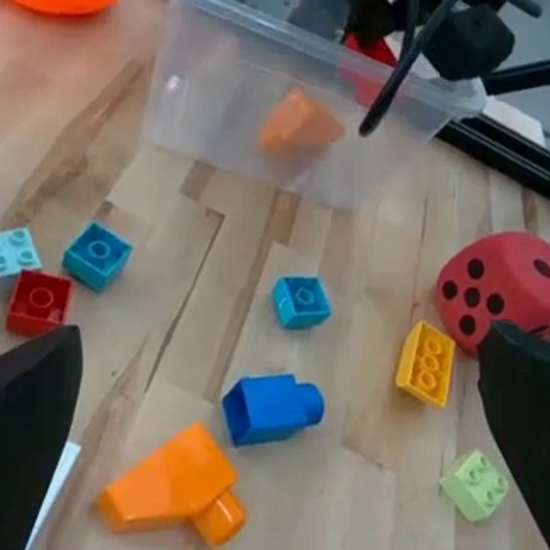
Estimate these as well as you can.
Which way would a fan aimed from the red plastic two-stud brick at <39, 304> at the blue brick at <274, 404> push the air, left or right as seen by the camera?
right

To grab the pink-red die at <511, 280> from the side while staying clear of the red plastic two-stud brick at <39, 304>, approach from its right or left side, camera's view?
right

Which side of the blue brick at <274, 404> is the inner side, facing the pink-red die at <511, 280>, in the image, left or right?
right

